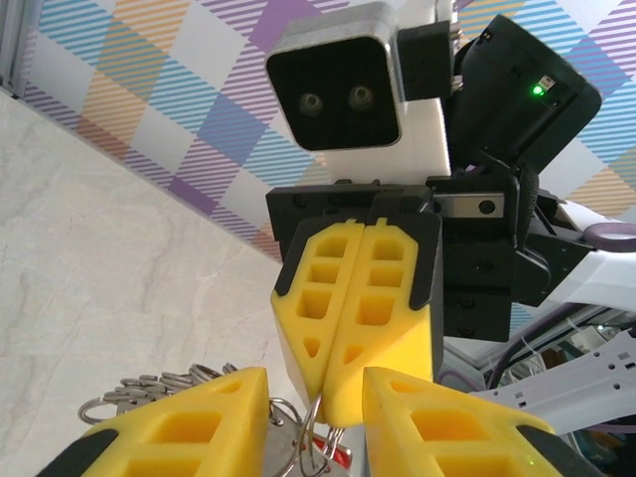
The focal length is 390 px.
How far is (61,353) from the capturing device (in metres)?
0.381

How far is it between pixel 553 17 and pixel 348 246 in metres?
0.528

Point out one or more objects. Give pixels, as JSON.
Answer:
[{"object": "red key", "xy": [340, 459]}]

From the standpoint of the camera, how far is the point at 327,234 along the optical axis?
140 mm

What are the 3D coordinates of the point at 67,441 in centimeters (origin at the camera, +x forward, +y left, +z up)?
(33.9, 21.5, -17.7)

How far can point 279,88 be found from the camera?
134 mm

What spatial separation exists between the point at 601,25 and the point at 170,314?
64.1cm

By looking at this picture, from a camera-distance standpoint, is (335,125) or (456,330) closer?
(335,125)

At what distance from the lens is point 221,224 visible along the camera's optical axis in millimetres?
725

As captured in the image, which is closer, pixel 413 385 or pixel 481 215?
pixel 413 385

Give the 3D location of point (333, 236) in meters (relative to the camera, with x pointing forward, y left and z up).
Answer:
(0.139, -0.007, 0.001)

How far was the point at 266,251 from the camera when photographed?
0.749 metres

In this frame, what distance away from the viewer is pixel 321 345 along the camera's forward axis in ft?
0.360

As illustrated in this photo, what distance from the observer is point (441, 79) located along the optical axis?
0.129m

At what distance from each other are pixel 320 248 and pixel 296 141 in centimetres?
4.4

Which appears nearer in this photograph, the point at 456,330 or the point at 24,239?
the point at 456,330

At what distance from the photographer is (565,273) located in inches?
9.65

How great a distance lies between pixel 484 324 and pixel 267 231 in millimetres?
583
